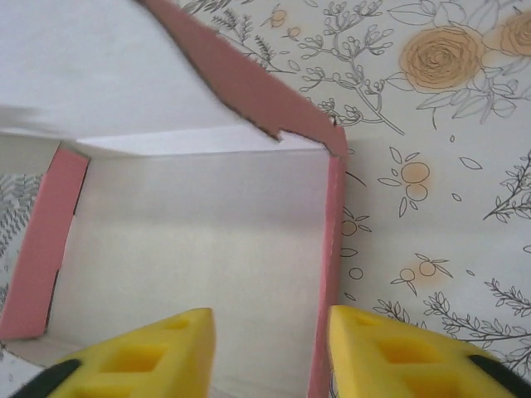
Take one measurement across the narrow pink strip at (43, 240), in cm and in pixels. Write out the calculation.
Real span ≈ 12.7 cm
Opposite edges: (19, 337), (67, 151)
Span in pixels = √((67 − 19)² + (337 − 151)²) = 192 px
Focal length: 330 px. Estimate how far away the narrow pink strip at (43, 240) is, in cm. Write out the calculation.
Distance = focal length × real span ÷ span in pixels = 330 × 12.7 ÷ 192 = 21.8 cm
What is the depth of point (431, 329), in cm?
13.9
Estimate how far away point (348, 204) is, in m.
0.17
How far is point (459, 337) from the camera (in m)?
0.14
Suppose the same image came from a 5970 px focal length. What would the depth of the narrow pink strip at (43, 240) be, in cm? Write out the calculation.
Distance = focal length × real span ÷ span in pixels = 5970 × 12.7 ÷ 192 = 394.9 cm
